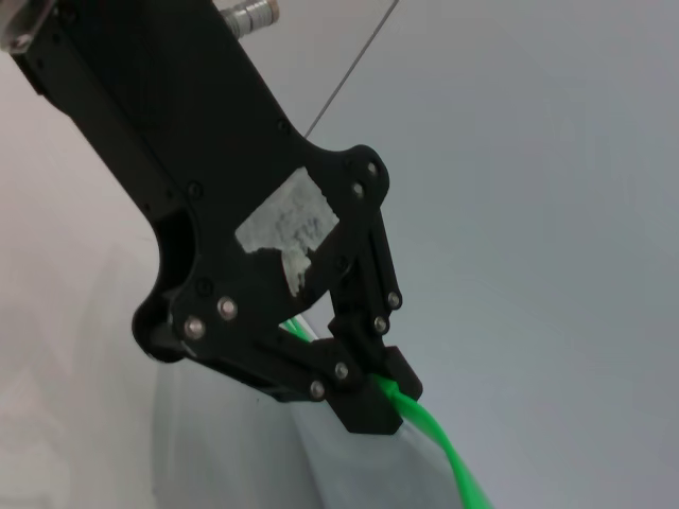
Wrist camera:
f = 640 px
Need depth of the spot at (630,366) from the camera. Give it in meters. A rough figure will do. 0.41 meters
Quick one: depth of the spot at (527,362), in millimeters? 450 millimeters
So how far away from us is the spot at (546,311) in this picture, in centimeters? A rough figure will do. 44 centimeters
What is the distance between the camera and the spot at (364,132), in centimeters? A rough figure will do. 56 centimeters
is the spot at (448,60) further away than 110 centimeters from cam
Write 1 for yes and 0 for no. 0
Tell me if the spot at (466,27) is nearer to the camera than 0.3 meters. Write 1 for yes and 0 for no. 0
